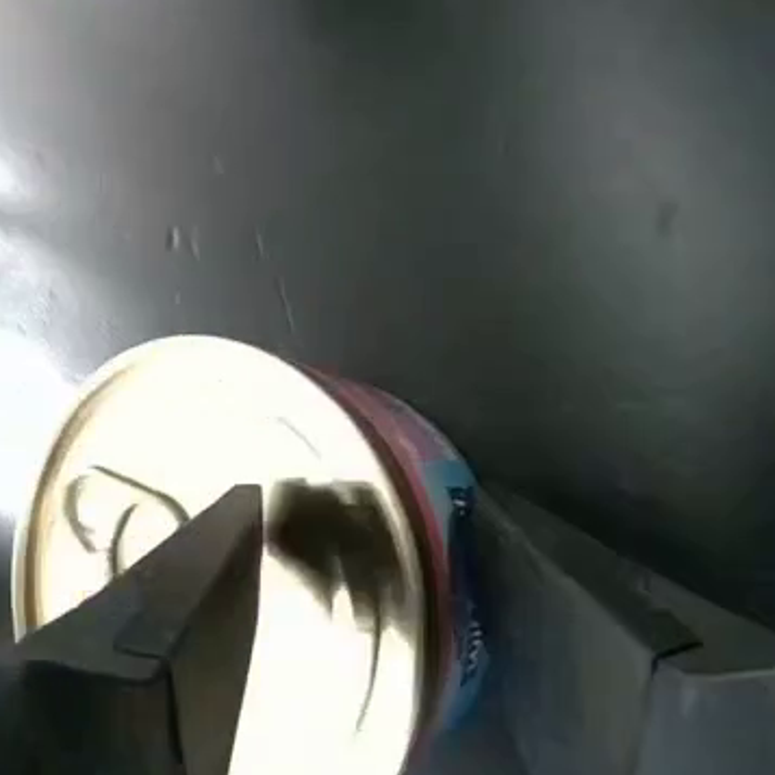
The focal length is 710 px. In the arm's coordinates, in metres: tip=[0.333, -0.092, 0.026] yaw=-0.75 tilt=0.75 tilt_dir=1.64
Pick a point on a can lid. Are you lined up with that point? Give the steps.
Can lid: at (229, 426)
Spot straight below the gripper: (373, 521)
Gap right in the image ≈ -0.018 m
Gap up in the image ≈ 0.015 m
Image right, in the arm's axes = (cos(yaw), sin(yaw)) = (cos(-0.75), sin(-0.75)) = (0.732, -0.682)
Image up, in the arm's axes = (-sin(yaw), cos(yaw)) = (0.682, 0.732)
Move = gap right * image right + gap up * image up = -0.018 * (0.732, -0.682) + 0.015 * (0.682, 0.732) = (-0.003, 0.023) m
New position = tip + move = (0.333, -0.092) + (-0.003, 0.023) = (0.330, -0.069) m
Distance to move = sqrt((-0.003)^2 + 0.023^2) = 0.023 m
Lined up (within 0.02 m)? 0.023 >= 0.02, so no
